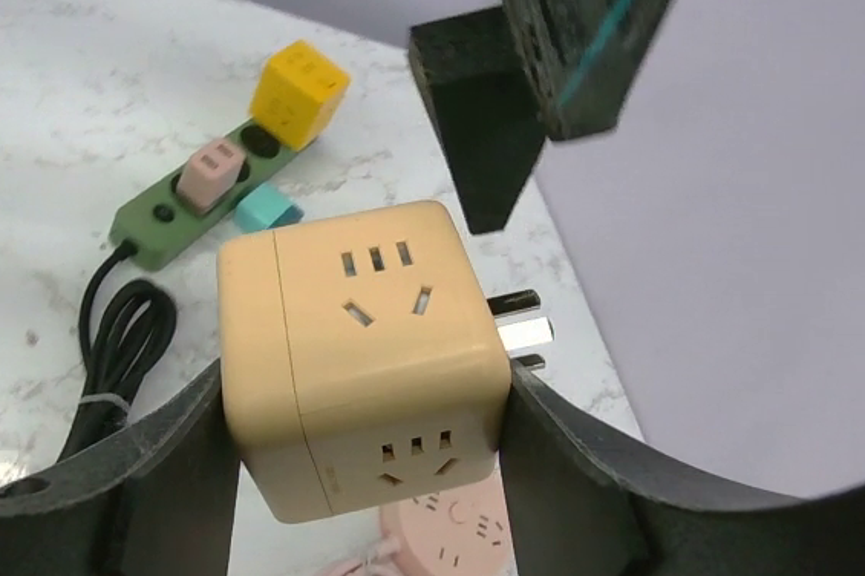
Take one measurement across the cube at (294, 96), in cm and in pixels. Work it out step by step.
True span ~ 8.0 cm
Edge pixels: (269, 131), (324, 57)
Span in the image = sqrt((324 - 269)**2 + (131 - 57)**2) = 92 px
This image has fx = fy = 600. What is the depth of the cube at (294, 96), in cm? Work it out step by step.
Depth = focal length * true span / span in the image = 600 * 8.0 / 92 = 52.2 cm
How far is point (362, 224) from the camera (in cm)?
14.3
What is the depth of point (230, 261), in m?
0.137
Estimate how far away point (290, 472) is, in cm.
12.7
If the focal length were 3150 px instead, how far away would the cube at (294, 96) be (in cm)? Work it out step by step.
Depth = focal length * true span / span in the image = 3150 * 8.0 / 92 = 273.9 cm
